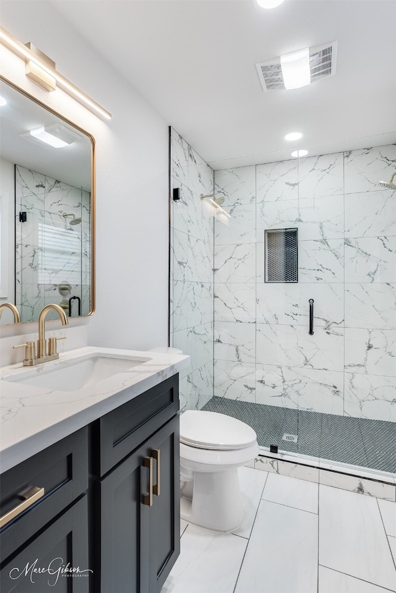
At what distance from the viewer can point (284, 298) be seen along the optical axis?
8.47 ft

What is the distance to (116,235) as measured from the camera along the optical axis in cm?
171

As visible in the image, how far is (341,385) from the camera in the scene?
2.51m

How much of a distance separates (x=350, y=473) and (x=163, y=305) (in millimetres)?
1577

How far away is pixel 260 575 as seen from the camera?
1330mm

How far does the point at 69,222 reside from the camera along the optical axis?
1.41 metres

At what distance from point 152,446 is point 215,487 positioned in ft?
2.58

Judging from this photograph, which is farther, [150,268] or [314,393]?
[314,393]

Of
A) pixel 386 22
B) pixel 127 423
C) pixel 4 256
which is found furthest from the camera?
pixel 386 22

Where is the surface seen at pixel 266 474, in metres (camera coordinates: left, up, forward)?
(-0.46, -1.18, 2.10)

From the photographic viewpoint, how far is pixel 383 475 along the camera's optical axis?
1.89m

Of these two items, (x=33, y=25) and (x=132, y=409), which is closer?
(x=132, y=409)

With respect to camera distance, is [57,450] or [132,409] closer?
[57,450]

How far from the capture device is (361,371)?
8.16ft

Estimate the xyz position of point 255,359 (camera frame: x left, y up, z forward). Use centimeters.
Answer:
(-48, -53, 269)

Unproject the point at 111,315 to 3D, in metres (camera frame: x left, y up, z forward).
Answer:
(0.46, -0.10, 1.68)

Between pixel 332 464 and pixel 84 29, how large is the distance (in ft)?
8.91

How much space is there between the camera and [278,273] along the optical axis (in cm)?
258

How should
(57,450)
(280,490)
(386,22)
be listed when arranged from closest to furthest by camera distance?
(57,450), (386,22), (280,490)

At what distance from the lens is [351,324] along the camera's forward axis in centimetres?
250

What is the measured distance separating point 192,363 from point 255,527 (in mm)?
1165

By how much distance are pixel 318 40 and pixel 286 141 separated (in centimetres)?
105

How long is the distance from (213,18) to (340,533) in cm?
247
